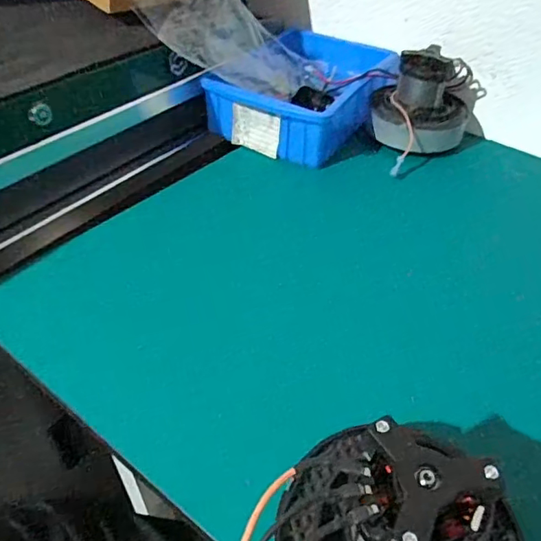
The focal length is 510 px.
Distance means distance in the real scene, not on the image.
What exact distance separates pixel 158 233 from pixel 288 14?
439 millimetres

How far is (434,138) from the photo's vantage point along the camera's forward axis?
0.63 meters

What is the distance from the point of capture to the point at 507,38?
62.7 cm

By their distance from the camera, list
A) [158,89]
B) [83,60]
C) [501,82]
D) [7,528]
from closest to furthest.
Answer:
1. [7,528]
2. [83,60]
3. [158,89]
4. [501,82]

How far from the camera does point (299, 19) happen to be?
77.7 centimetres

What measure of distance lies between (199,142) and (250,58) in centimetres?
12.7

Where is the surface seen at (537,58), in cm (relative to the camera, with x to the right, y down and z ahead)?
(33.6, -26.7, 62.3)

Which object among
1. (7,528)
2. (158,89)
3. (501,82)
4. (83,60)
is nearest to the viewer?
(7,528)

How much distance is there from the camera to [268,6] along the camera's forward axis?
783mm

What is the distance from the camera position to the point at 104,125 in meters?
0.56

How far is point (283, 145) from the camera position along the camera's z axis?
614 millimetres

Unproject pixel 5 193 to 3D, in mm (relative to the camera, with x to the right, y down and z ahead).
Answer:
(-254, -74, 501)

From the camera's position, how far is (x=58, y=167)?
539 mm

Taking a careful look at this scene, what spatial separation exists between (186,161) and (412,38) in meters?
0.35

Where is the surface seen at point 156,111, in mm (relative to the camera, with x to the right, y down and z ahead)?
(-134, -186, 603)

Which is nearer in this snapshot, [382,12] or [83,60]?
[83,60]

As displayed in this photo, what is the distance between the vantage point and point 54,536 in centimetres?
35.3

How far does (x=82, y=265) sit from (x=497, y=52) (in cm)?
56.4

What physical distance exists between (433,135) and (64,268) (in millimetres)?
457

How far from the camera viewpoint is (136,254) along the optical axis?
1.791ft

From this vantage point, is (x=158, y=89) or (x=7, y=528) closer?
(x=7, y=528)

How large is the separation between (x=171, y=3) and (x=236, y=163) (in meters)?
0.18

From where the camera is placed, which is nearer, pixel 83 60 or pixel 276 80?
pixel 83 60
